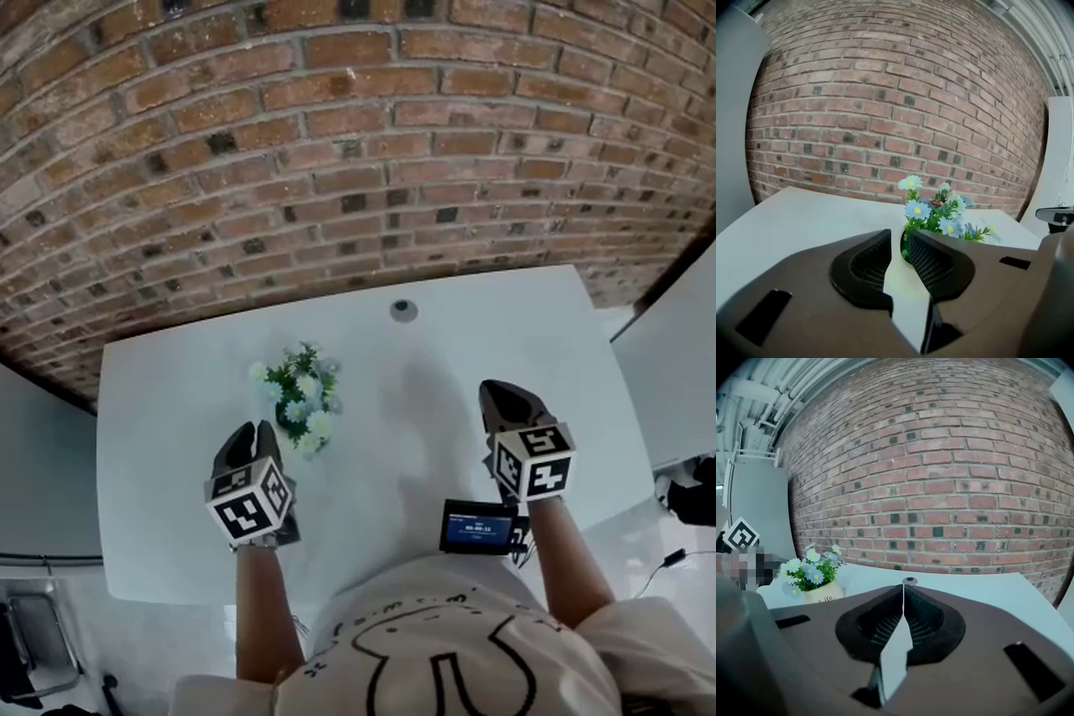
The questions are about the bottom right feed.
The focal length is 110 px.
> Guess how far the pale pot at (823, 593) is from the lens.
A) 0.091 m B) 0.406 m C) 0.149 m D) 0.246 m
D) 0.246 m
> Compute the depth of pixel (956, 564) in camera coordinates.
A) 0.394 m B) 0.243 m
A) 0.394 m
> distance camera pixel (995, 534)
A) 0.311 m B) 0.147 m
A) 0.311 m
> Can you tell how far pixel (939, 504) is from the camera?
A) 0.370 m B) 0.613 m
A) 0.370 m
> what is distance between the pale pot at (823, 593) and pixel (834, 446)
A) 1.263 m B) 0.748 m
B) 0.748 m
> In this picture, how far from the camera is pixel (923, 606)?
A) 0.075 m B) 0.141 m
A) 0.075 m
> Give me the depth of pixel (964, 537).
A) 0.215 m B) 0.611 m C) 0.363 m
C) 0.363 m
